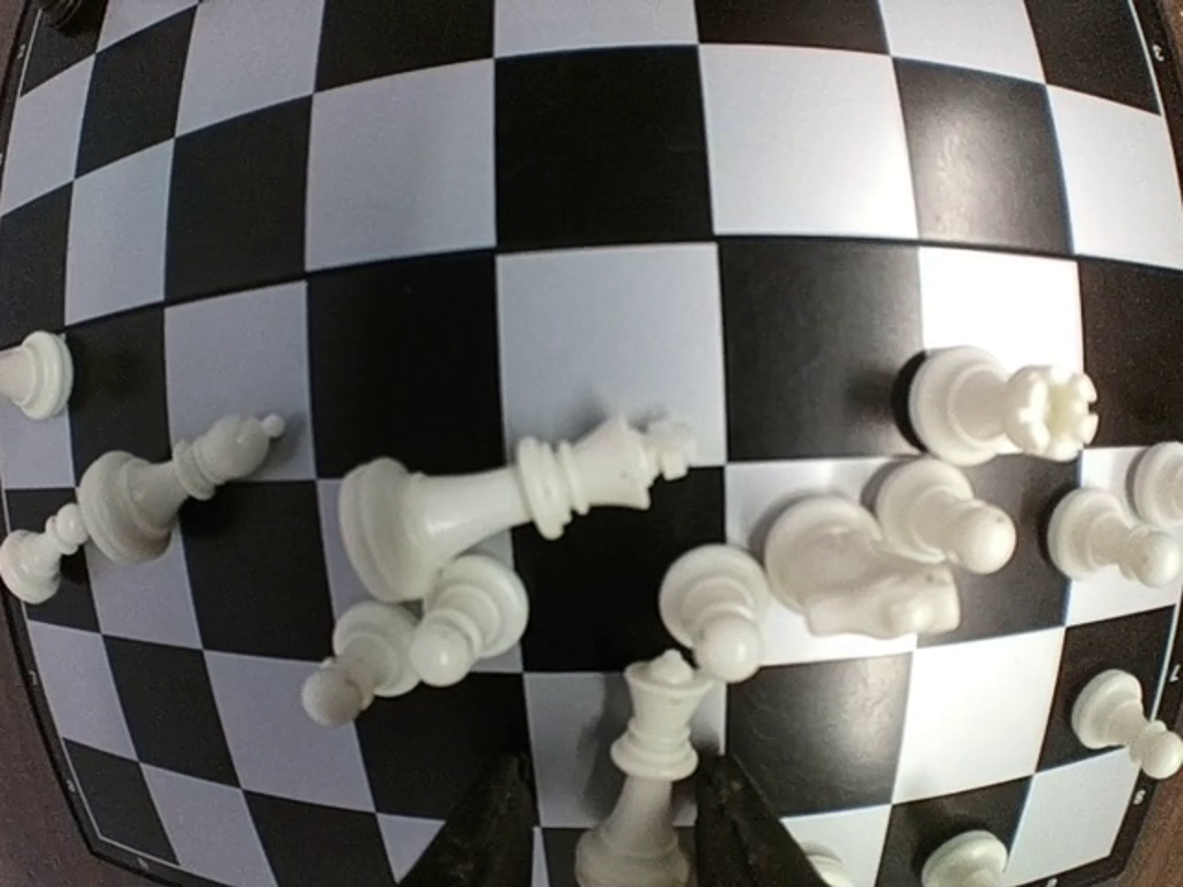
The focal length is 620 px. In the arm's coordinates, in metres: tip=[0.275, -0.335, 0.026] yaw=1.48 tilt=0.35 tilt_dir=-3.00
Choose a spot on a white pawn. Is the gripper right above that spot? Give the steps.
White pawn: at (1111, 719)
Going straight down, the gripper lands at: (615, 785)
Gap right in the picture ≈ 0.092 m
Gap up in the picture ≈ 0.007 m
Picture right, in the arm's axes = (cos(yaw), sin(yaw)) = (cos(1.48), sin(1.48)) = (0.091, 0.996)
Picture up, in the arm's axes = (-sin(yaw), cos(yaw)) = (-0.996, 0.091)
Move = gap right × picture right + gap up × picture up = 0.092 × (0.091, 0.996) + 0.007 × (-0.996, 0.091) = (0.001, 0.092) m
Target = tip + move = (0.275, -0.335) + (0.001, 0.092) = (0.276, -0.243) m
Length of the move = √(0.001² + 0.092²) = 0.092 m
Lined up (within 0.02 m)? 0.092 ≥ 0.02, so no
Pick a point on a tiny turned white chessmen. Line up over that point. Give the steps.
Tiny turned white chessmen: at (971, 407)
Going straight down, the gripper lands at: (615, 785)
Gap right in the picture ≈ 0.050 m
Gap up in the picture ≈ 0.062 m
Picture right, in the arm's axes = (cos(yaw), sin(yaw)) = (cos(1.48), sin(1.48)) = (0.091, 0.996)
Picture up, in the arm's axes = (-sin(yaw), cos(yaw)) = (-0.996, 0.091)
Move = gap right × picture right + gap up × picture up = 0.050 × (0.091, 0.996) + 0.062 × (-0.996, 0.091) = (-0.057, 0.055) m
Target = tip + move = (0.275, -0.335) + (-0.057, 0.055) = (0.218, -0.280) m
Length of the move = √((-0.057)² + 0.055²) = 0.079 m
Already lined up (within 0.02 m)? 0.079 ≥ 0.02, so no
